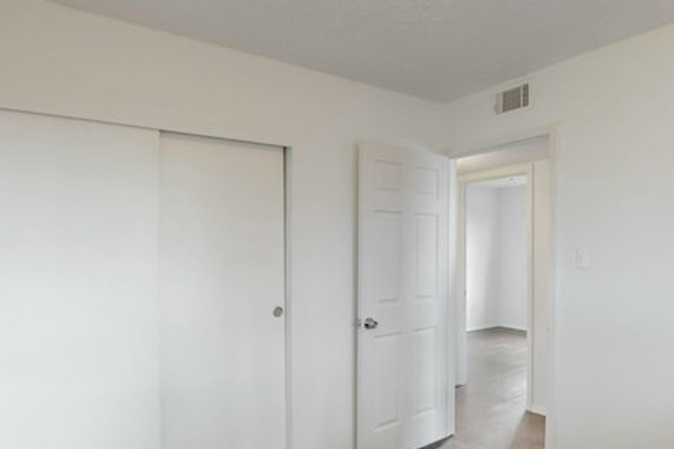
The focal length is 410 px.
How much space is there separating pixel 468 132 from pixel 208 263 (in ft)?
6.69

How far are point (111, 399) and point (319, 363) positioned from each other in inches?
44.8

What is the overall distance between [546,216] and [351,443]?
2.63 metres

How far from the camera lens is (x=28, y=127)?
1.79 m

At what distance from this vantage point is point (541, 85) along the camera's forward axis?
2573mm

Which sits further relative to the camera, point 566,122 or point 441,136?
point 441,136

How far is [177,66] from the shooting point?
84.2 inches

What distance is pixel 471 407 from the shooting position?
12.0 feet

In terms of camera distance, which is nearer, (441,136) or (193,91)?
(193,91)

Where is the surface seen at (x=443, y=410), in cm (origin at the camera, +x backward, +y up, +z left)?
(-300, -139, -79)

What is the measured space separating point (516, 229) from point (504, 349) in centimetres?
246

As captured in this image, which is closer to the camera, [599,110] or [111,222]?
[111,222]

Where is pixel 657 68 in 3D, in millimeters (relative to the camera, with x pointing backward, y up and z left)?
(-2097, 762, -1578)

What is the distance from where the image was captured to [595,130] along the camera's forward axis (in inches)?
91.4

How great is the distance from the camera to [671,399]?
1960 millimetres

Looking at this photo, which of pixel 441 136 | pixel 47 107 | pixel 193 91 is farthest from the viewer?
pixel 441 136

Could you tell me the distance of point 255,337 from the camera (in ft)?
7.71

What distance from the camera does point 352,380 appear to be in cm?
264

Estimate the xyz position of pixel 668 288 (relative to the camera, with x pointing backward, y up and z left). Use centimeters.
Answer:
(-201, -32, -161)

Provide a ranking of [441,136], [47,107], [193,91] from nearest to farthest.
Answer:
[47,107], [193,91], [441,136]

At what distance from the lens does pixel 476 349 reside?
5826 mm

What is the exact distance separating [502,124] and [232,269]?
199cm

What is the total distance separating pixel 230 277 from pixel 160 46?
4.04ft
